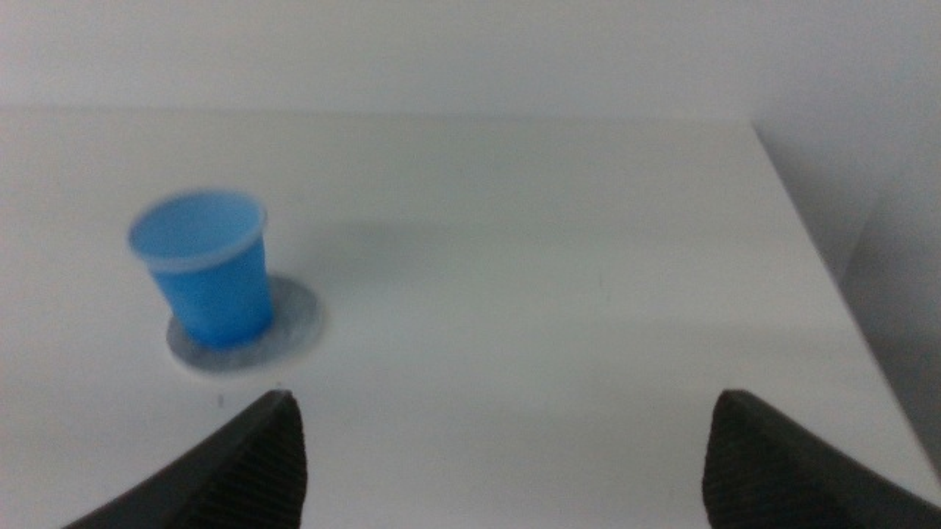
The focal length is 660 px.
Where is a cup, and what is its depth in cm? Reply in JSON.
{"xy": [208, 272], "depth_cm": 33.6}
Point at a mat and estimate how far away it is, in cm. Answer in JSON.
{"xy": [296, 319], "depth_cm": 40.1}
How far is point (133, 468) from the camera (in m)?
0.324
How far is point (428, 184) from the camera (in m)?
0.525
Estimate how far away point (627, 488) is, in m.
0.313
